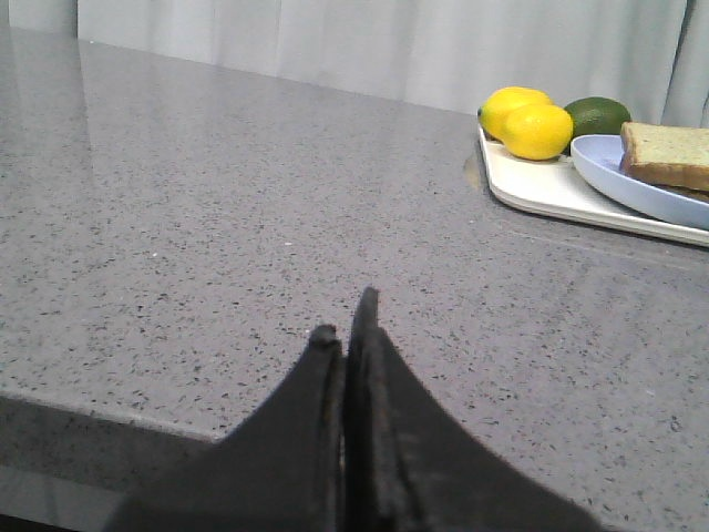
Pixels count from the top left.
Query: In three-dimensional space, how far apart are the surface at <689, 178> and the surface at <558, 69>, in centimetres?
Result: 33.0
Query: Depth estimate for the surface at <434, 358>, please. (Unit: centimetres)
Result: 24.7
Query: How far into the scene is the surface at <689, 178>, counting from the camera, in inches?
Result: 17.6
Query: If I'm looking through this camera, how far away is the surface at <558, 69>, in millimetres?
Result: 726
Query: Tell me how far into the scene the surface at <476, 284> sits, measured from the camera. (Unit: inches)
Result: 12.4
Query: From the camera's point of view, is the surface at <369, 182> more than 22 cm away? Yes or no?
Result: yes
